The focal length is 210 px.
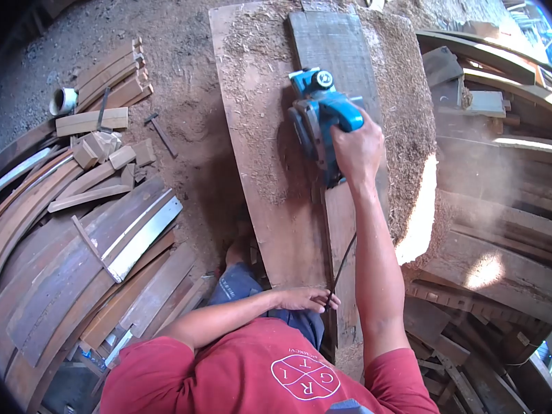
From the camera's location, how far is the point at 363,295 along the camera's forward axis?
324mm

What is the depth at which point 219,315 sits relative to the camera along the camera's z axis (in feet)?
1.28

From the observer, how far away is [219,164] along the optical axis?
118.5cm

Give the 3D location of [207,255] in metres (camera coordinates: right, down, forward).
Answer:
(-0.429, 0.297, 1.255)

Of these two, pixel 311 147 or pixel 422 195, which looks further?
pixel 422 195

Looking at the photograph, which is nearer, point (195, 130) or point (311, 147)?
point (311, 147)

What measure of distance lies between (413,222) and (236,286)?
60.9cm

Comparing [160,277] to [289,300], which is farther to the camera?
[160,277]

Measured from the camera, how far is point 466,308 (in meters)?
0.78

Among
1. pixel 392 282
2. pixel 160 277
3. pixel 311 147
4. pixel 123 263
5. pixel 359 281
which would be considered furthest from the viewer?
pixel 160 277

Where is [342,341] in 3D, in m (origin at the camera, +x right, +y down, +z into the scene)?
(0.262, 0.536, 0.697)

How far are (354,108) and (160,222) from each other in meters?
1.02

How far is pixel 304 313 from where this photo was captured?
0.63 meters

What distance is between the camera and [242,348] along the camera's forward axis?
27.3cm

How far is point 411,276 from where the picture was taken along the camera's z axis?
1.08m

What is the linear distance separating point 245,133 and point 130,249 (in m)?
0.79

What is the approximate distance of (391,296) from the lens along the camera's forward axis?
0.968 feet

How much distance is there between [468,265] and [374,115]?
3.128 ft

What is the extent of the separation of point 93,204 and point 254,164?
85.0cm

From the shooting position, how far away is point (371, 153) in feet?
1.00

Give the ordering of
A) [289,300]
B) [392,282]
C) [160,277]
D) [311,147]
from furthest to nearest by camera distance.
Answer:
[160,277], [289,300], [311,147], [392,282]

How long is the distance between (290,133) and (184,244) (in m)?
1.01

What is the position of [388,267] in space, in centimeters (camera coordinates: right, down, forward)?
(18.5, 9.8, 30.5)
